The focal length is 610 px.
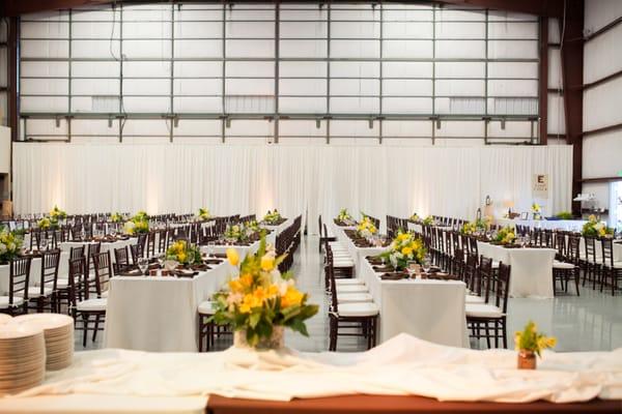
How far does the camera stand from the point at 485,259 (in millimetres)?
6594

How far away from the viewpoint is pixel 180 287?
5551 millimetres

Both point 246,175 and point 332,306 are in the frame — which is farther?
point 246,175

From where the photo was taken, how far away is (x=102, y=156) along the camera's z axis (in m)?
22.1

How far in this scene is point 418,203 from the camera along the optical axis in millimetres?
22359

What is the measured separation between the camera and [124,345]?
5457 mm

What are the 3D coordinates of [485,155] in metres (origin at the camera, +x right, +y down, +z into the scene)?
(6.26, -1.84, 21.73)

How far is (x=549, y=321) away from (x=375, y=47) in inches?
647

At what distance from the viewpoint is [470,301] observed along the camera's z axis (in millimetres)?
6082

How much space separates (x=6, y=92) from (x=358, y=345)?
20.5 metres

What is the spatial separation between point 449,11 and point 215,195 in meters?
10.9

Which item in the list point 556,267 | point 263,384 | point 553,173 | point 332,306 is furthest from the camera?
point 553,173

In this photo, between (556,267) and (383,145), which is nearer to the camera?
(556,267)

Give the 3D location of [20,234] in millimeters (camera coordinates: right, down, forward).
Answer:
(-4135, 391, 8617)

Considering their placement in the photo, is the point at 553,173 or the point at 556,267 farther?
the point at 553,173

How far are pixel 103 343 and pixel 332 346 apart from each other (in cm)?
211

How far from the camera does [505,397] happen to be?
2.14 meters

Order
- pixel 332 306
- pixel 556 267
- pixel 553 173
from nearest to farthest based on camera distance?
pixel 332 306
pixel 556 267
pixel 553 173

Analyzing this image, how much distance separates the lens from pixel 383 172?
22.1m

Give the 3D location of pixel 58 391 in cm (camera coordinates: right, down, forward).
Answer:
(-93, 68, 222)

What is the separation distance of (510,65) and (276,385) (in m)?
21.8

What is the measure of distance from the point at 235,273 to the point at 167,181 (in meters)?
14.9

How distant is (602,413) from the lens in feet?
6.86
